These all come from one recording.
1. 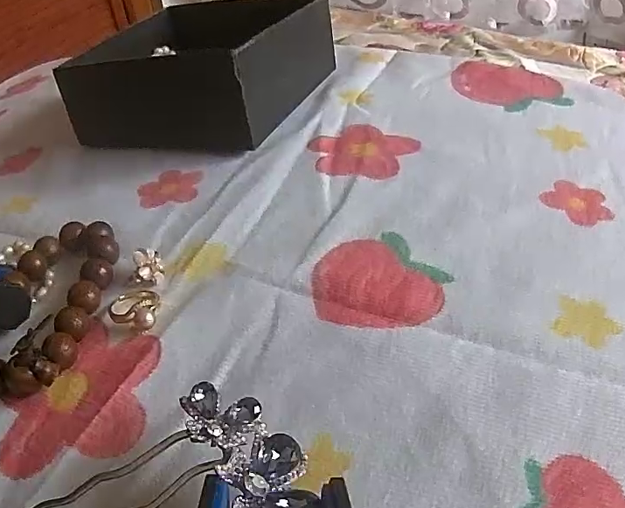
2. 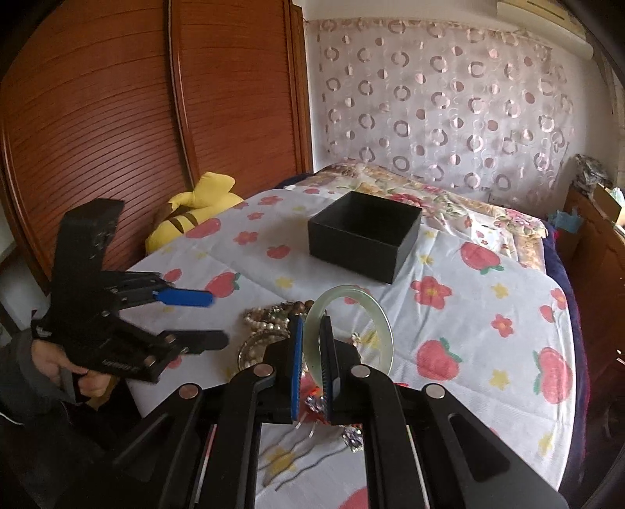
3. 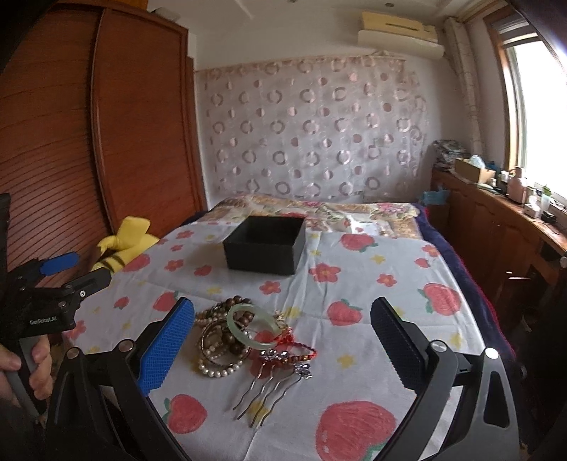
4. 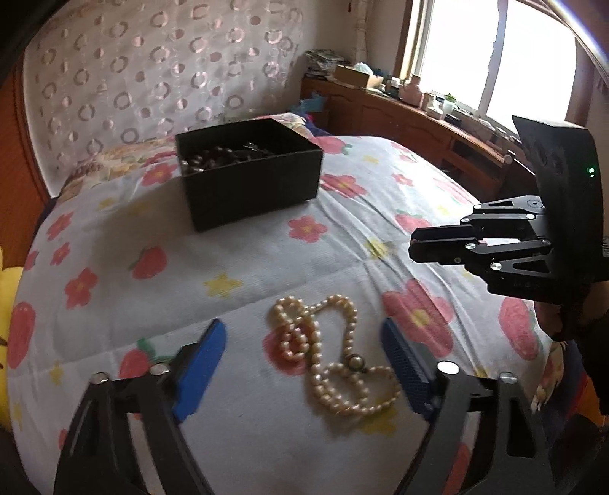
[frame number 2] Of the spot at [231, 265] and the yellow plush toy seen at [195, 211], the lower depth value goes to the spot at [231, 265].
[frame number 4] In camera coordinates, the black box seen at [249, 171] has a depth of 176 mm.
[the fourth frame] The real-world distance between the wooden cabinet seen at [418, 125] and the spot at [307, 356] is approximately 1483 mm.
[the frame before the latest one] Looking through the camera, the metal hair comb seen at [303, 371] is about 202 mm away.
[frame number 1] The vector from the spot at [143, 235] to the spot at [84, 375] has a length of 78 mm.
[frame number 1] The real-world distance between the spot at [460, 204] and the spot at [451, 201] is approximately 4 mm.
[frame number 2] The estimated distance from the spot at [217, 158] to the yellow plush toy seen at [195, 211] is 331 mm.
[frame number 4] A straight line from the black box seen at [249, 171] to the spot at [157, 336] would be 141 mm long.
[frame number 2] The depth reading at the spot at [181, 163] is 793 mm.
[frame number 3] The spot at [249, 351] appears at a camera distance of 232 mm.
